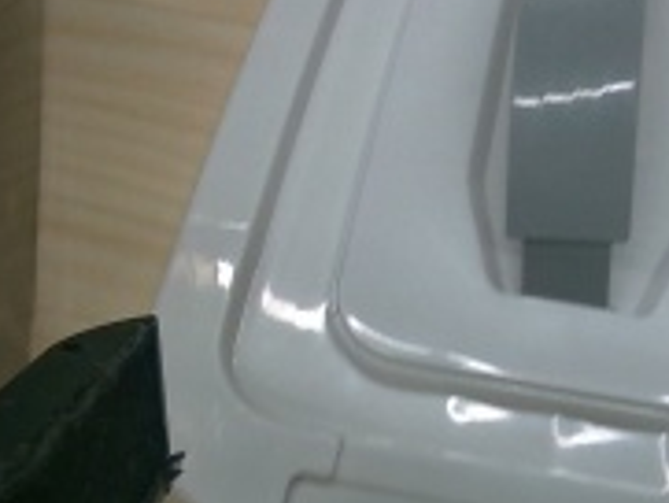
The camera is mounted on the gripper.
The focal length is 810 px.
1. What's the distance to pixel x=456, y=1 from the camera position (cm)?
~22.6 centimetres
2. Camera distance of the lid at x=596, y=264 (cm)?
~15.7 centimetres
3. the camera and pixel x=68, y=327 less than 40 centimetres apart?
yes
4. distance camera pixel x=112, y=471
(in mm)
~81 millimetres
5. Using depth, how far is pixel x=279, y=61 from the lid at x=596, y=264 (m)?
~0.103 metres
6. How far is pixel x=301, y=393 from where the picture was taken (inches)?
~6.3 inches
